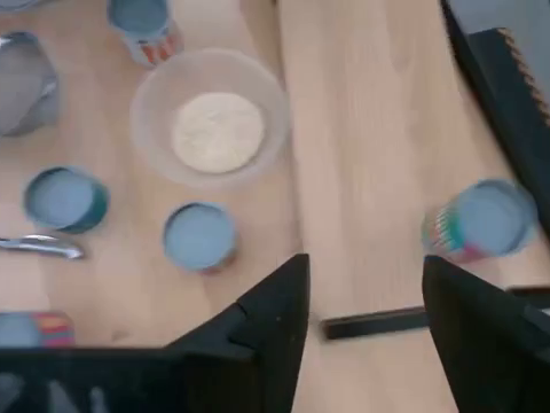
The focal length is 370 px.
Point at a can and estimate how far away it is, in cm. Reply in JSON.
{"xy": [480, 227], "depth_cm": 29.9}
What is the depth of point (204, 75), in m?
0.409
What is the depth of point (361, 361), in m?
0.379
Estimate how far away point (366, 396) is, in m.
0.371
